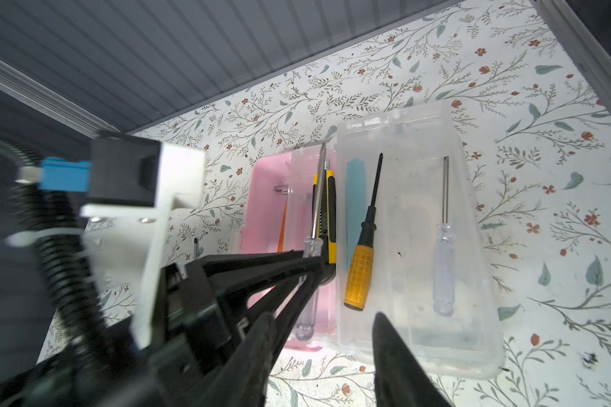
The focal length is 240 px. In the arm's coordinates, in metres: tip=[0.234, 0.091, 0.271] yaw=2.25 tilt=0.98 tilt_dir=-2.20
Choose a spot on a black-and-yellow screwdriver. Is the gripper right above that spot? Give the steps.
Black-and-yellow screwdriver: pixel (359, 277)
Spot straight below the gripper: (390, 320)
Offset right in the image ≈ -0.010 m
Offset up in the image ≈ 0.035 m
Image right, in the arm's axes = (cos(yaw), sin(yaw)) = (cos(2.25), sin(2.25)) = (-0.628, 0.778)
Image up, in the arm's axes = (-sin(yaw), cos(yaw)) = (-0.778, -0.628)
Move = offset right · image right + offset up · image up = -0.010 · (-0.628, 0.778) + 0.035 · (-0.778, -0.628) = (-0.021, -0.030) m
Goal = tip + move = (0.234, 0.091) + (-0.021, -0.030) = (0.213, 0.061) m
Distance to move = √((-0.021)² + (-0.030)²) = 0.037 m
Lined up (within 0.02 m)? 0.037 ≥ 0.02, so no
